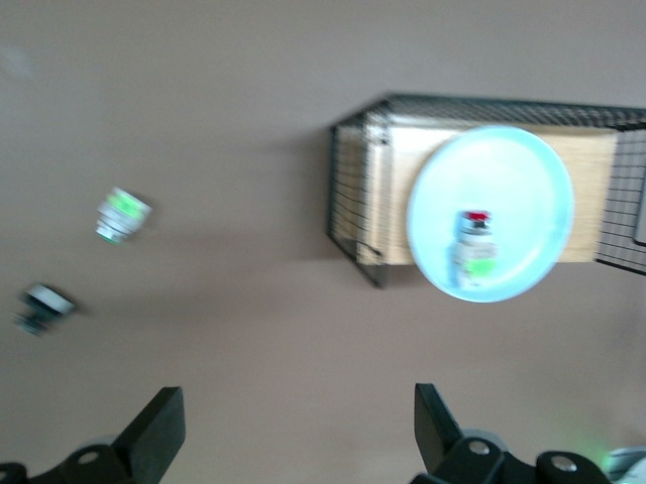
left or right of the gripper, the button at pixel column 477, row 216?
Right.

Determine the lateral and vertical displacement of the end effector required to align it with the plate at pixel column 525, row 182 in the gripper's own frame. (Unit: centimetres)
22.7 cm right; 10.9 cm up.

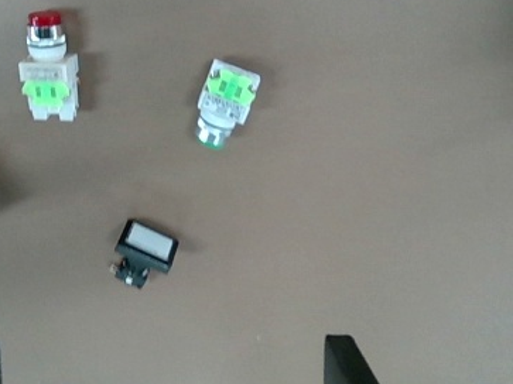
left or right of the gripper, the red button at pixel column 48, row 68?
Left.

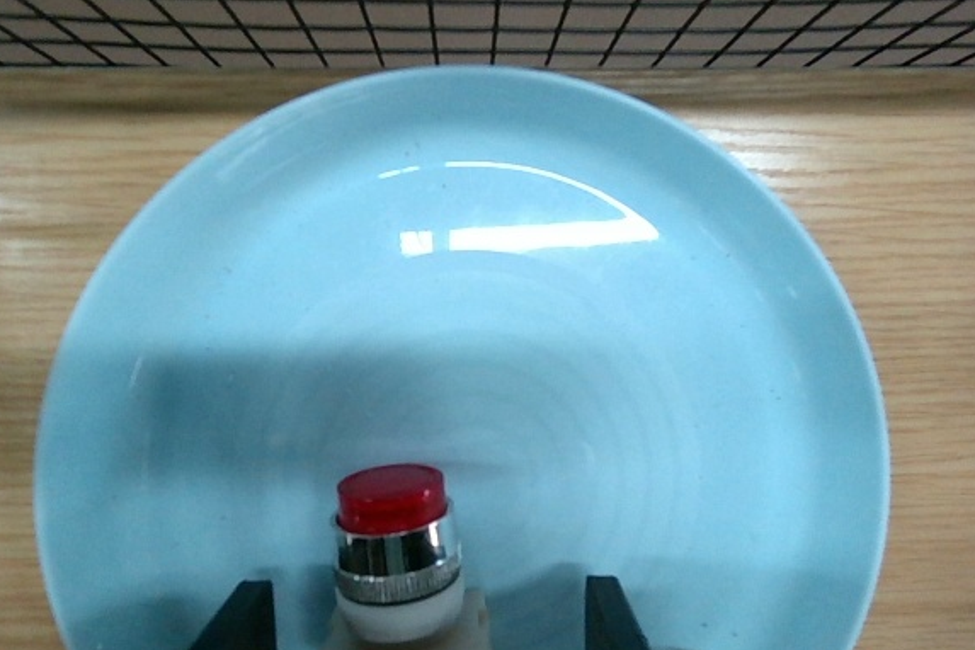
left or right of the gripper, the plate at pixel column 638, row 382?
Right.

